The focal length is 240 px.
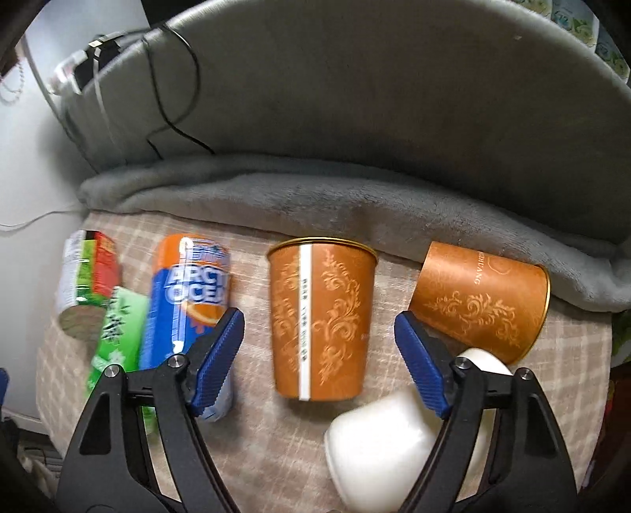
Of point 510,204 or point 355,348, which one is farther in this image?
point 510,204

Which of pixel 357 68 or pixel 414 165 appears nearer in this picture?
pixel 357 68

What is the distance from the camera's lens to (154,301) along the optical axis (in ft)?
0.40

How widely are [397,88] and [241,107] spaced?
11.4 centimetres

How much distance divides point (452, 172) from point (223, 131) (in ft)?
0.62

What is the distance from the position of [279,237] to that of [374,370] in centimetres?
13.2

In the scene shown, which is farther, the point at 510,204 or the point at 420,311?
the point at 510,204

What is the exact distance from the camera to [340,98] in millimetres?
135

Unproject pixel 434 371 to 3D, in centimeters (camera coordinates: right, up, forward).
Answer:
(4.0, -4.1, 6.8)

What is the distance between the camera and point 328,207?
0.559 feet

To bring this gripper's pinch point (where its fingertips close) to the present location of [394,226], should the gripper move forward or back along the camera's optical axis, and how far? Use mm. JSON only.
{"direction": "forward", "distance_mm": 32}

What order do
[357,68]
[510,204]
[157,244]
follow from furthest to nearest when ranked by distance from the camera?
[157,244]
[510,204]
[357,68]

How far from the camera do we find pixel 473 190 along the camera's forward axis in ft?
0.52

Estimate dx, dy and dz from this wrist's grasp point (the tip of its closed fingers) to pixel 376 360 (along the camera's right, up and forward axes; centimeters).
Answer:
(3.9, -3.8, 1.8)

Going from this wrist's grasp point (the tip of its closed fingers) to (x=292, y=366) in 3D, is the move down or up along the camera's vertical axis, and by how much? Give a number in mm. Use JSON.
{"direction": "down", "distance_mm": 19}

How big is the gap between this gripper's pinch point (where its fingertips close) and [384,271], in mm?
73

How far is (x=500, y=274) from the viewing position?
10.3cm

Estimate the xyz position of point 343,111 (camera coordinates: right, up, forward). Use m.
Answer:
(0.018, 0.091, 0.143)

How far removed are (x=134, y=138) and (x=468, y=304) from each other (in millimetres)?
359

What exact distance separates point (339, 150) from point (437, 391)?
0.17m

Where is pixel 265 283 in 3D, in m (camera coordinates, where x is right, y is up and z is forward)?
(-0.041, -0.027, 0.188)

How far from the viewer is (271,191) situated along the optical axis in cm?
17.9

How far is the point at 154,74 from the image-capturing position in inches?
5.13

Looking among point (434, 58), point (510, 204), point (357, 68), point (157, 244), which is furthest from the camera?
point (157, 244)

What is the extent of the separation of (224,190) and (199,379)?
0.527 feet

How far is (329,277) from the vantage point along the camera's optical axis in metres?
0.11

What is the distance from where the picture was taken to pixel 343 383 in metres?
0.10
